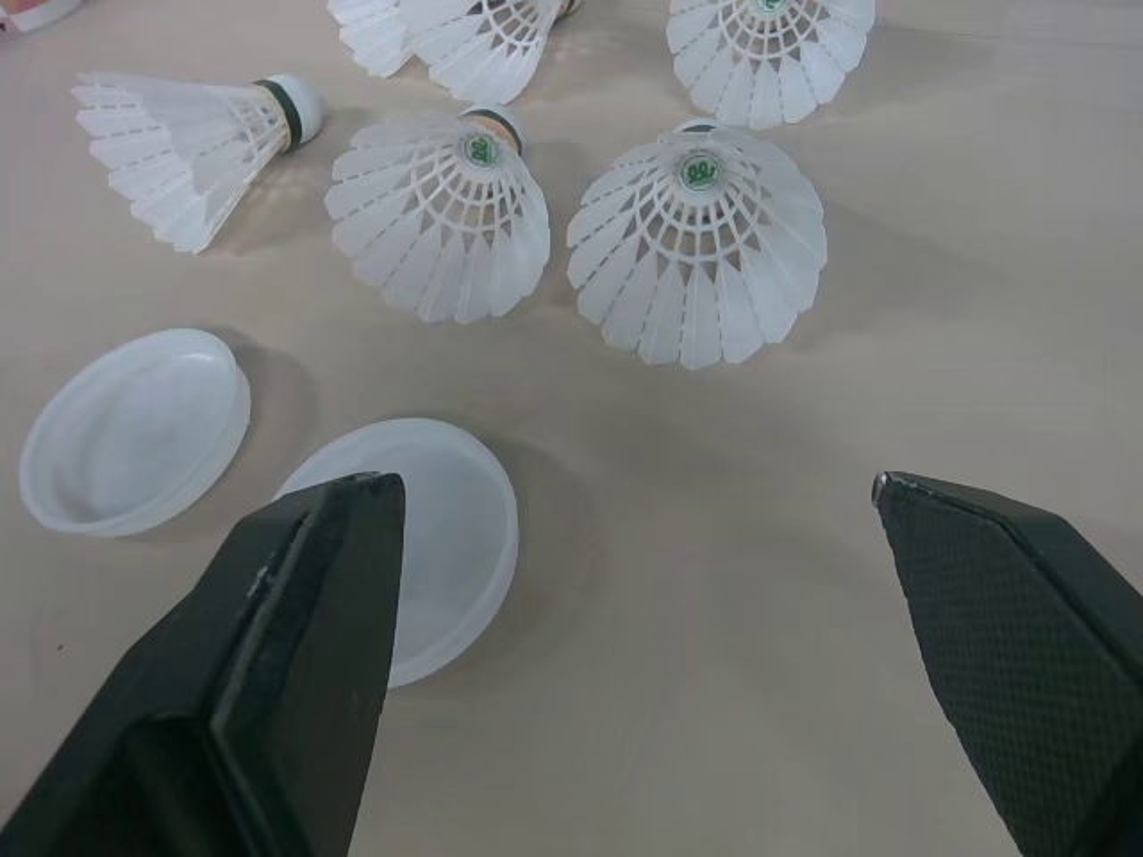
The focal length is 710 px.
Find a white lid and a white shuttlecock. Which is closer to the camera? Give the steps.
White lid: pixel (461, 531), depth ≈ 15.0 cm
White shuttlecock: pixel (184, 147), depth ≈ 22.8 cm
Depths: 15.0 < 22.8
Answer: white lid
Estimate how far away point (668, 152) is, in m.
0.185
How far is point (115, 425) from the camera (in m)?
0.190
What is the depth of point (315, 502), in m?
0.078
